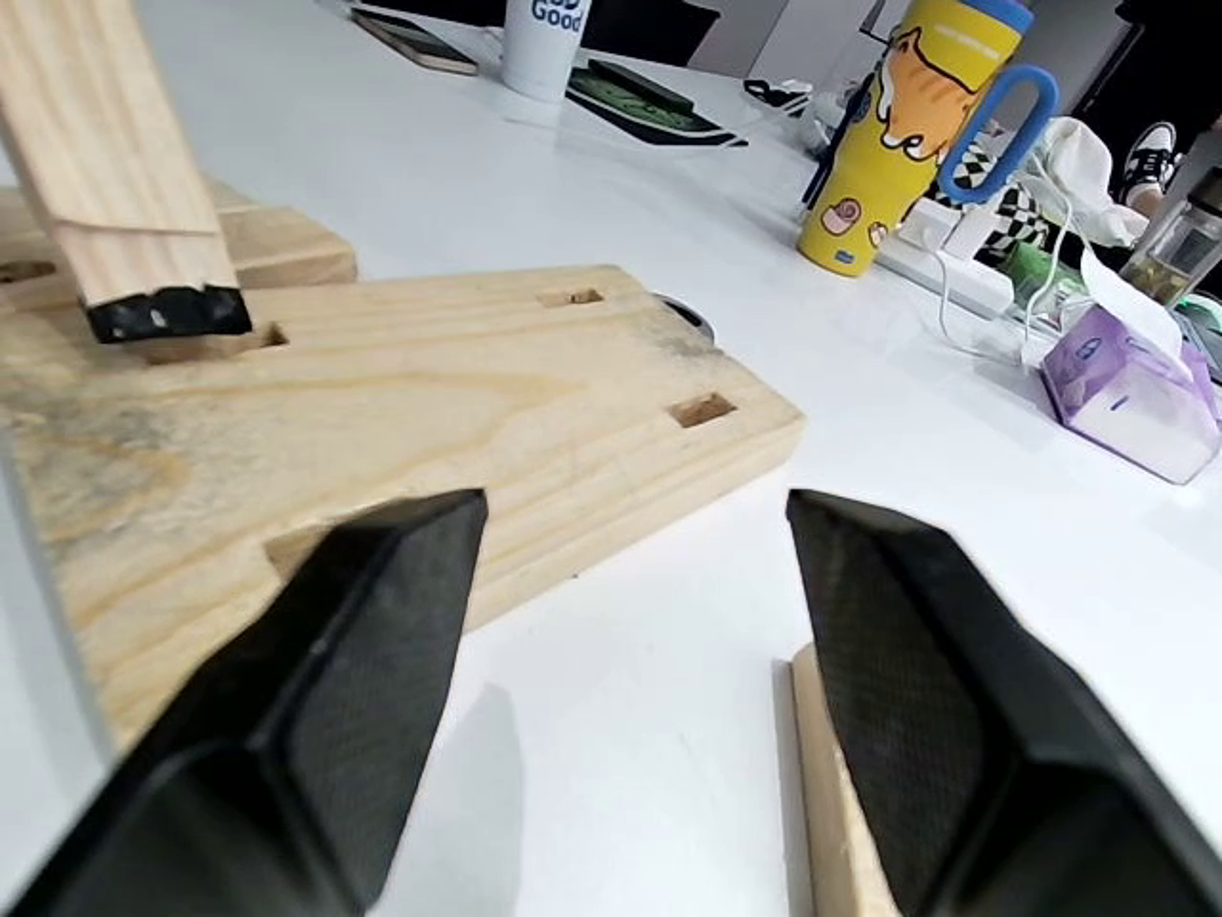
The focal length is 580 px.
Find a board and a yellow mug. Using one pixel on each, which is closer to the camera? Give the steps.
Board: at (554, 390), depth ~ 20.5 cm
Yellow mug: at (905, 138), depth ~ 44.9 cm
Depths: 20.5 < 44.9
Closer to the camera: board
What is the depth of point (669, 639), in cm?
17.4
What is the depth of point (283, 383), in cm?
16.7
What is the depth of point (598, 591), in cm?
17.9
